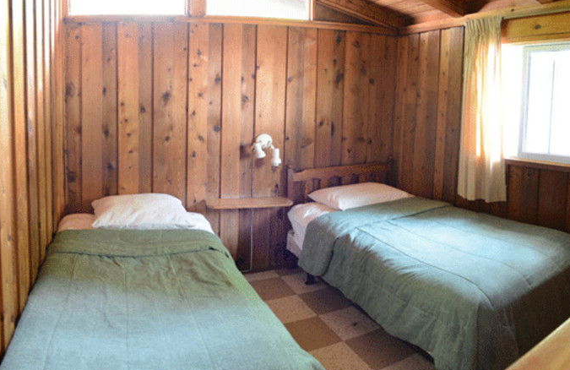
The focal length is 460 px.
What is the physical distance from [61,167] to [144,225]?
0.79 m

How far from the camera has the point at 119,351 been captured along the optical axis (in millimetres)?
1551

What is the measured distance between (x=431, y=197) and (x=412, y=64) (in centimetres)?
120

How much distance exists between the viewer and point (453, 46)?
375 cm

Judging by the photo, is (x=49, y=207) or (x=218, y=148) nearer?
(x=49, y=207)

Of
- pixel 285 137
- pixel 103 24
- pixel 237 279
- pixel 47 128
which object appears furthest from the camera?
pixel 285 137

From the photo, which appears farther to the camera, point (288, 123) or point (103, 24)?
point (288, 123)

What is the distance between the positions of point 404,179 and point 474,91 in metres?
1.06

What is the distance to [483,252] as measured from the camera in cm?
264

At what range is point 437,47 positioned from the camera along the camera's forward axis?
12.7 ft

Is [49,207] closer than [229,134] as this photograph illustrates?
Yes

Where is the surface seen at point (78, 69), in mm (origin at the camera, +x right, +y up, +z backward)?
(-1457, 815, -3232)

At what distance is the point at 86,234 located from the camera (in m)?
2.69

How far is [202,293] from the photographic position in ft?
6.67

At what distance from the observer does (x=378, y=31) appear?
408cm

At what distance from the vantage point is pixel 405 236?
2932 millimetres

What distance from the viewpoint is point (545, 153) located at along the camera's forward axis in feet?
10.9

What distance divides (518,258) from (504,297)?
1.47 ft

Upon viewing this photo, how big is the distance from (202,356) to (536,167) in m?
2.82

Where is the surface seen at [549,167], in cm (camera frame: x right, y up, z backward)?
(186, 12, -321)

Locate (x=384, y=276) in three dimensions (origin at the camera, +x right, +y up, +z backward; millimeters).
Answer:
(568, -523, -2594)

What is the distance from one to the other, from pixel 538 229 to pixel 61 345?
291 centimetres

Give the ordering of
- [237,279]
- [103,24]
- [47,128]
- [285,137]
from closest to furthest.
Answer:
[237,279] → [47,128] → [103,24] → [285,137]
